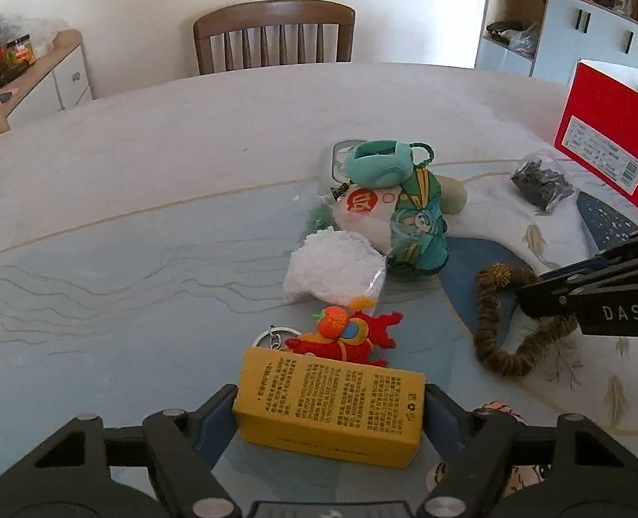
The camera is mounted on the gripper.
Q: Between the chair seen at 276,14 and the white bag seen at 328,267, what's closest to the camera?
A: Going with the white bag.
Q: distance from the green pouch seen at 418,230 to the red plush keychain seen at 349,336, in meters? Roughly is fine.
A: Just about 0.07m.
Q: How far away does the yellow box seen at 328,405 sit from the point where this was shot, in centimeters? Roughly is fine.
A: 13cm.
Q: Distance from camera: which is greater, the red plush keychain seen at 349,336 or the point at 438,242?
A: The point at 438,242 is further.
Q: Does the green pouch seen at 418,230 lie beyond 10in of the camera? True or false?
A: false
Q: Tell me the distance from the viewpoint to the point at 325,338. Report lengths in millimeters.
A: The depth is 177mm.
